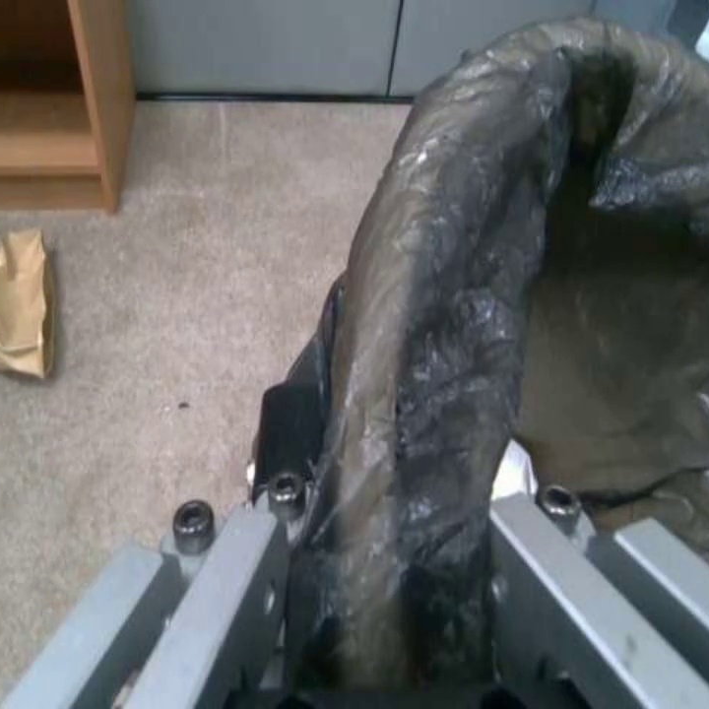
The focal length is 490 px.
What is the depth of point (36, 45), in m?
0.99
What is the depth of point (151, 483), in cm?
59.6
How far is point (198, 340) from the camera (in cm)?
72.8
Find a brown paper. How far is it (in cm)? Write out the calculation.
Pixel: (18, 279)
Edges: (17, 232), (17, 371)
Span in the image = 371 − 232 = 139 px
True span ≈ 19.0 cm
Depth = focal length × true span ÷ span in the image = 490 × 19.0 ÷ 139 = 67.0 cm
